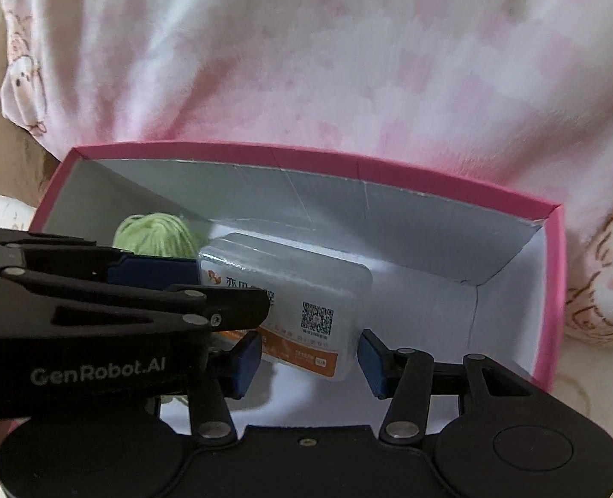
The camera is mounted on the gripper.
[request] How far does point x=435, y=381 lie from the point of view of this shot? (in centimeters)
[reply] I'd estimate 8.3 centimeters.
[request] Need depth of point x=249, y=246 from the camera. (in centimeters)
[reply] Roughly 14.6 centimeters from the viewpoint.
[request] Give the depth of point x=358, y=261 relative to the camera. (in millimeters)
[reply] Its depth is about 204 millimeters.
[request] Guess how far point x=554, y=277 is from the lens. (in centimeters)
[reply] Depth: 8.7 centimeters.
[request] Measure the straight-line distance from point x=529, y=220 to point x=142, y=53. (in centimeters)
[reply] That's roughly 21.3 centimeters.
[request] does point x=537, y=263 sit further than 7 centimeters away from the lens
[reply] yes
